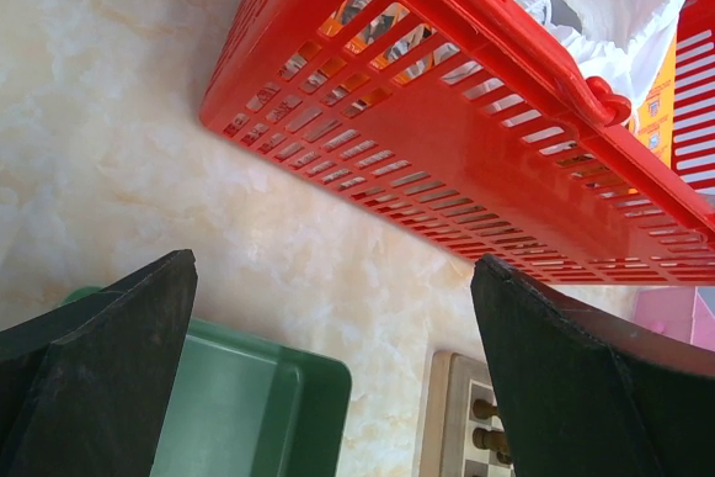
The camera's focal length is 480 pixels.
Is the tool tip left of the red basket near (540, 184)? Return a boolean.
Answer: True
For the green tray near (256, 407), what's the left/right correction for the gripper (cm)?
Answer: From here, 5.0 cm left.
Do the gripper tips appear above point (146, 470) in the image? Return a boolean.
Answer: True.
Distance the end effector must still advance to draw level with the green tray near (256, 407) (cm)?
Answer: About 2.4 cm along the axis.
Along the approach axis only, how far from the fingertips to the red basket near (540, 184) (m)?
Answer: Looks like 0.125 m.
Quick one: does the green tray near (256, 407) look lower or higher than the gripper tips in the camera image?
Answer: The green tray near (256, 407) is lower in the camera image.
